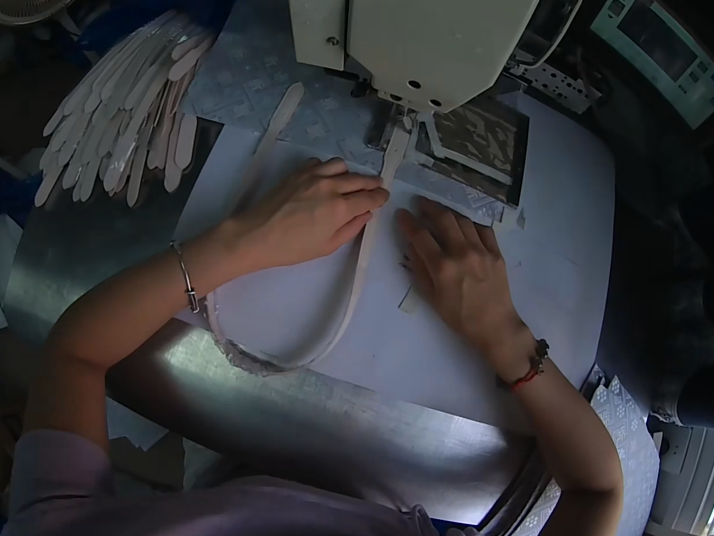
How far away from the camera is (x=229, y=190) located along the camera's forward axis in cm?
35.3

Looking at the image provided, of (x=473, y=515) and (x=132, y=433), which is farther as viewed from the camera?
(x=132, y=433)

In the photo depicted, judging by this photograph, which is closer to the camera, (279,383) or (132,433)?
(279,383)

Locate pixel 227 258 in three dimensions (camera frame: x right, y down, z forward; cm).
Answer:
(-10.6, -0.8, 27.8)

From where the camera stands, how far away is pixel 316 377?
33.2 cm

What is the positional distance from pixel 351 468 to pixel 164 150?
0.415 m

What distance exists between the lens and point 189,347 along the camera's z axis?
0.328m

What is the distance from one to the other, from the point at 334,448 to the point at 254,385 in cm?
10.5

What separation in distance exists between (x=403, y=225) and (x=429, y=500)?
0.304 metres

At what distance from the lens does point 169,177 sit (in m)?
0.350

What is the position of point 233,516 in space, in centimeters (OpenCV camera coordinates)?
(-8.1, 16.8, 18.7)

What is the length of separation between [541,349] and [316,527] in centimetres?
24.1

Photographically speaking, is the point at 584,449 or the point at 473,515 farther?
the point at 473,515

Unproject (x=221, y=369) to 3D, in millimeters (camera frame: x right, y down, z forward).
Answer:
(-135, 100, 325)

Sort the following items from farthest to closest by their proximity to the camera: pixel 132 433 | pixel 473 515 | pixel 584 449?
pixel 132 433 > pixel 473 515 > pixel 584 449

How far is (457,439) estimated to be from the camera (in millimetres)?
337

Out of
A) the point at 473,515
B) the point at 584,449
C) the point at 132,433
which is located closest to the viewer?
the point at 584,449

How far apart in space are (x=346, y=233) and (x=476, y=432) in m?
0.250

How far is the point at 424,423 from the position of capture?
1.099ft

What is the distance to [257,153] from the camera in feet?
1.192

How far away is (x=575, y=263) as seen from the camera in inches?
15.13

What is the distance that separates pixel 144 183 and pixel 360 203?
0.255 m

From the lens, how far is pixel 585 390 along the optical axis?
1.150 feet
